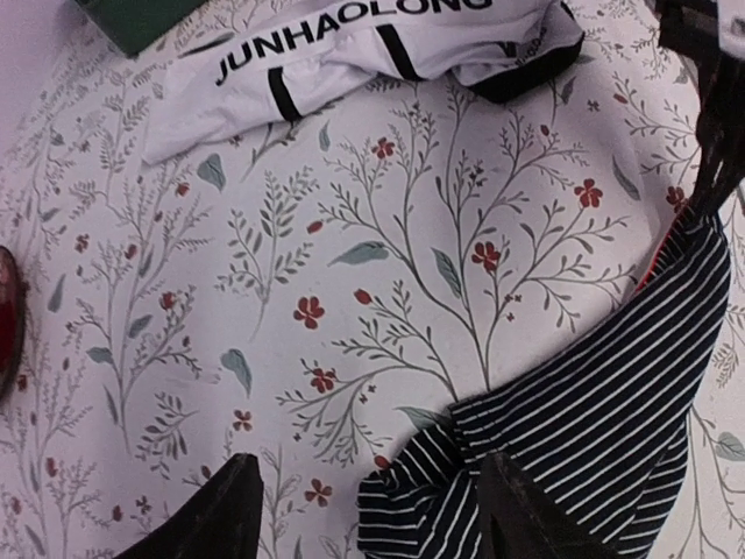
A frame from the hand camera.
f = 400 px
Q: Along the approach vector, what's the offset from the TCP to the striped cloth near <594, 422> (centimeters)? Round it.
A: I'd say 4 cm.
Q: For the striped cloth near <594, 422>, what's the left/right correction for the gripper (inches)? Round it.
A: That's 4 in to the right.
